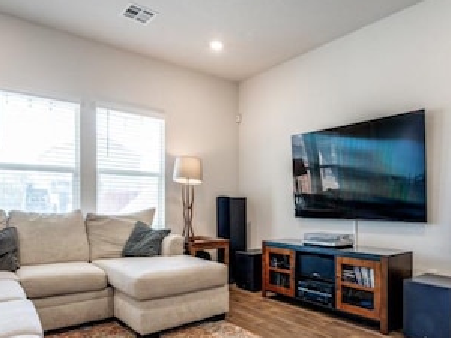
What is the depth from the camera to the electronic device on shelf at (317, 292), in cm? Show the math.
Edges: (296, 288), (334, 296)
Real size across the view ≈ 35.0 cm
Apparent size = √((334 − 296)² + (296 − 288)²) = 39 px
Focal length ≈ 350 px
Depth = focal length × real size / apparent size = 350 × 35.0 / 39 = 314.1 cm
